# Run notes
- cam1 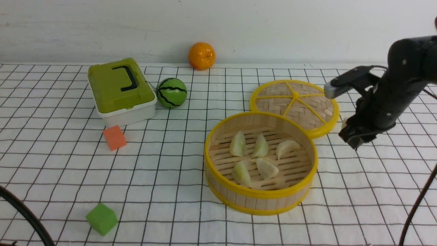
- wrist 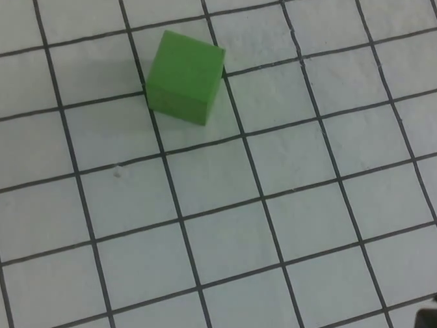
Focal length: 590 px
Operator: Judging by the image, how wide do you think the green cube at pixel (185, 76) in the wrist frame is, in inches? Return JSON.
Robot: {"result_in": 1.5}
